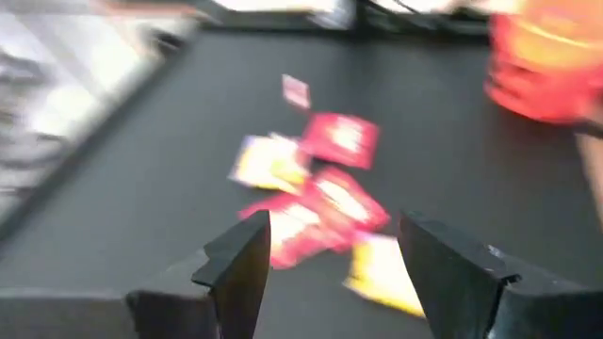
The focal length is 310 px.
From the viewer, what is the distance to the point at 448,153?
0.385 metres

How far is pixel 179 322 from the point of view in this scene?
4.6 cm

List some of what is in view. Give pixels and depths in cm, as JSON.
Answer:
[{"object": "packets", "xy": [320, 201], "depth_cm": 35.8}]

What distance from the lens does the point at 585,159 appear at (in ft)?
1.169

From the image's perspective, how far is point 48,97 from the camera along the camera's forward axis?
2.150m

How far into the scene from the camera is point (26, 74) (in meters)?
2.349

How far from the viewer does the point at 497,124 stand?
0.404 metres

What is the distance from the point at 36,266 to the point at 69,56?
112.64 inches

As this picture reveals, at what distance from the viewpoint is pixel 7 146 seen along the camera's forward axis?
1852 mm

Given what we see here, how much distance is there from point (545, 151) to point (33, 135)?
2.521 meters

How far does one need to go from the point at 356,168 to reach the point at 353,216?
7.3 cm

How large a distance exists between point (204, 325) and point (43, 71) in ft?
10.502

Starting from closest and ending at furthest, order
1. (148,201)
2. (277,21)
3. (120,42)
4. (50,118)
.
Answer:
(148,201)
(277,21)
(50,118)
(120,42)

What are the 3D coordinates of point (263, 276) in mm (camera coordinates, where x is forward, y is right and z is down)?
(96, -13, 33)

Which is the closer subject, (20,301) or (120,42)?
(20,301)

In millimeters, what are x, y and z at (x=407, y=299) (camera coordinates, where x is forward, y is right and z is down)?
(274, 94, 115)

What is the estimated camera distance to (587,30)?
0.384m

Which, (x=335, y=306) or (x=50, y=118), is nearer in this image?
(x=335, y=306)
